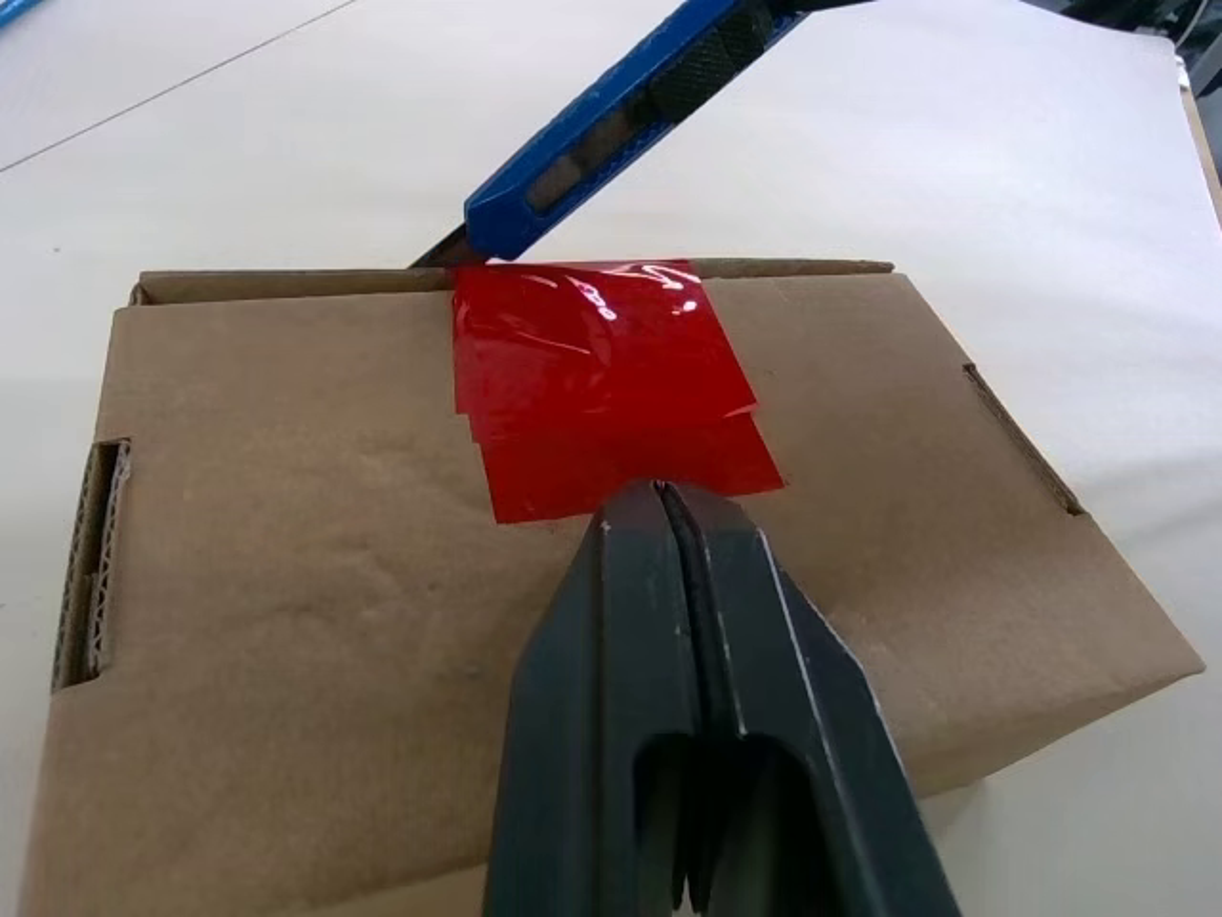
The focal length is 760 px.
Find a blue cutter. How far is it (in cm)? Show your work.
Position in the image: (711, 39)
Endpoints: (599, 80), (648, 146)
Span in pixels = sqrt((648 - 599)^2 + (146 - 80)^2) = 82 px
Real span ≈ 1.2 cm
Depth = focal length * real span / span in pixels = 760 * 1.2 / 82 = 11.1 cm
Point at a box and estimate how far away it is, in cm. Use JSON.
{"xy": [302, 606], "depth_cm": 8.9}
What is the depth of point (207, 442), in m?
0.103
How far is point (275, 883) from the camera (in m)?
0.070
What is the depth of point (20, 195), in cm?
22.5
